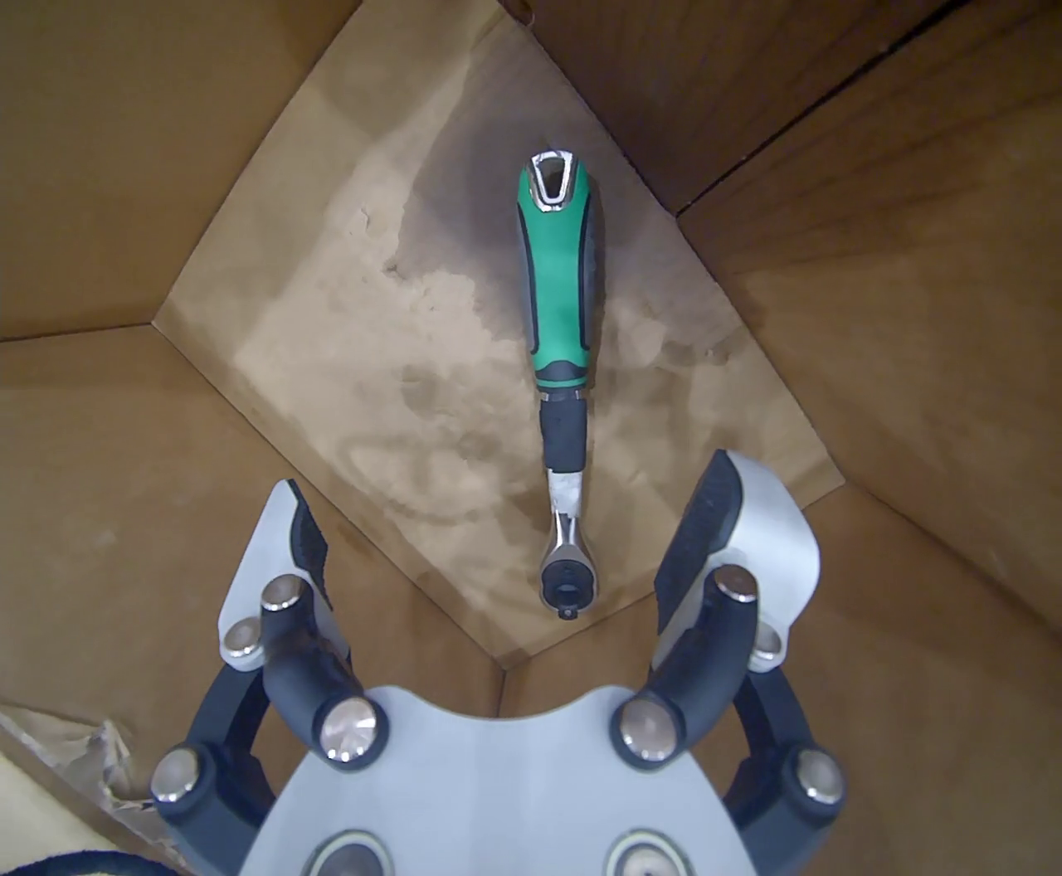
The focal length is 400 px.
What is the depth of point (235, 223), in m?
0.180
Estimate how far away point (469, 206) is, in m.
0.165
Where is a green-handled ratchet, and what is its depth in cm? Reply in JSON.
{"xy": [554, 208], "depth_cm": 13.7}
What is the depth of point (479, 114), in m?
0.151
